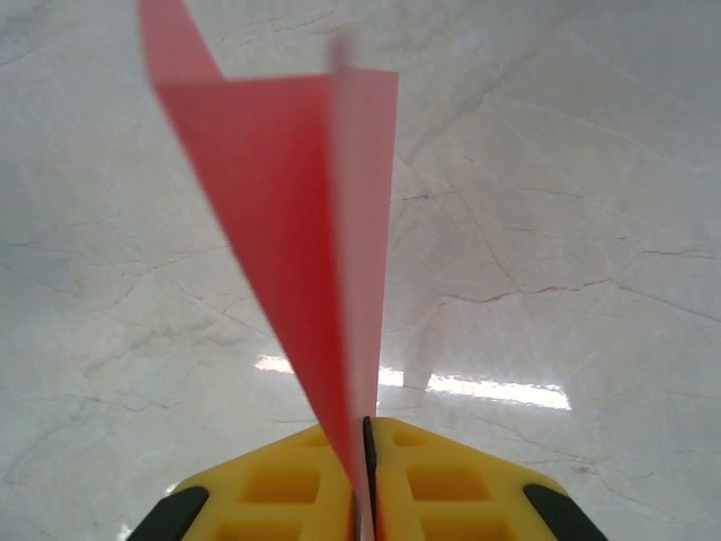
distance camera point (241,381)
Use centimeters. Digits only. 24.3
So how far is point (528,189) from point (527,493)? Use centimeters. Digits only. 14.6
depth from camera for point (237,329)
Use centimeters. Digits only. 23.5
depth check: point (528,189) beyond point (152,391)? no
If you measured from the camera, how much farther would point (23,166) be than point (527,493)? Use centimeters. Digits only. 18.8
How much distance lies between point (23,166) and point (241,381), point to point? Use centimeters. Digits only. 17.4
